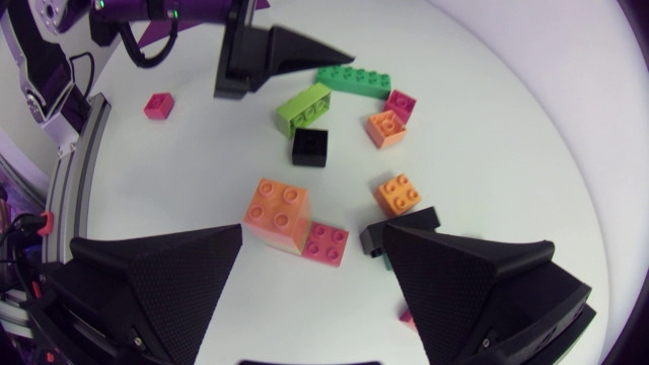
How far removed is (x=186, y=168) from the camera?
0.221 meters

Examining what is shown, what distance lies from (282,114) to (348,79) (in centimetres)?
10.4

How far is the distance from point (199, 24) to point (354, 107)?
42.6 centimetres

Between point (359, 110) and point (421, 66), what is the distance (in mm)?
169

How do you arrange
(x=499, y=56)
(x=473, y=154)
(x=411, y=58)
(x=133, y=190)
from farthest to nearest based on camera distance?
(x=499, y=56) → (x=411, y=58) → (x=473, y=154) → (x=133, y=190)

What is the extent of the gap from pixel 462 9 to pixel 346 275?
2.468 ft

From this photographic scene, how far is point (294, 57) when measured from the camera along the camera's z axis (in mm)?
126

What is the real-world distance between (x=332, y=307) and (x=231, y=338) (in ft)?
0.295

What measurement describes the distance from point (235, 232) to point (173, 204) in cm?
14.6

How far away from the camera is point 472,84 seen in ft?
1.050

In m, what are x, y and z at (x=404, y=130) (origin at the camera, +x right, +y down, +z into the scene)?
(0.093, -0.043, 0.229)

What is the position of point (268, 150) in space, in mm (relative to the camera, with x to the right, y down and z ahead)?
(-49, -21, 234)

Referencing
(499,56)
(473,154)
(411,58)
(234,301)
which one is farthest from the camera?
(499,56)

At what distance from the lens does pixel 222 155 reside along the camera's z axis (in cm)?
23.0

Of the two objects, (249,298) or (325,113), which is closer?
(249,298)

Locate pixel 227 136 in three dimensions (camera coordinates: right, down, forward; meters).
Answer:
(-0.098, -0.038, 0.243)

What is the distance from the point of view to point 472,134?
0.261m

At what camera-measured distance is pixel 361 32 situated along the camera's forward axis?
0.371 meters

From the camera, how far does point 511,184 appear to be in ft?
0.741

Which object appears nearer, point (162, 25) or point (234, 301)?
point (234, 301)

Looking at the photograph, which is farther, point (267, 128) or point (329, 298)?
point (267, 128)

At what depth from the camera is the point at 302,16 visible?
399 millimetres

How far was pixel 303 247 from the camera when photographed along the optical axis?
0.173 meters
